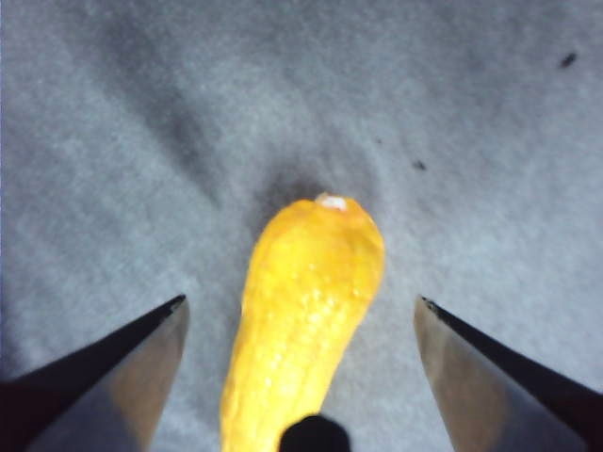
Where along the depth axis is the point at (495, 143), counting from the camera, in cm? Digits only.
14.4
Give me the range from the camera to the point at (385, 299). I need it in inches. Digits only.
6.8
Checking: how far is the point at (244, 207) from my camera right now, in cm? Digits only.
16.4
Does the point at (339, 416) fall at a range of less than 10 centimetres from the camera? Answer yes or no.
No
